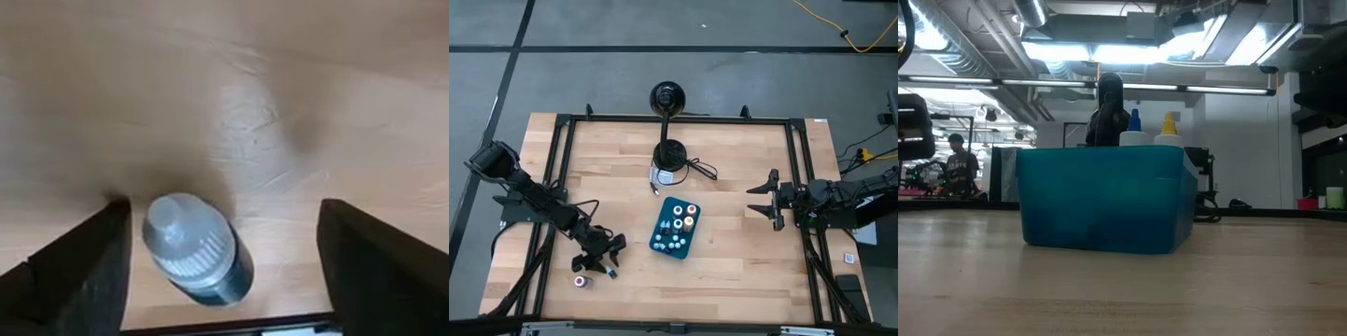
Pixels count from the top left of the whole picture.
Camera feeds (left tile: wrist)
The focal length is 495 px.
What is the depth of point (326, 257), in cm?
9.7
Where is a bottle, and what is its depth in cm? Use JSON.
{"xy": [194, 250], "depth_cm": 9.4}
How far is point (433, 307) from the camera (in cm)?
6.5
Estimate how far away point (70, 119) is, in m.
0.078
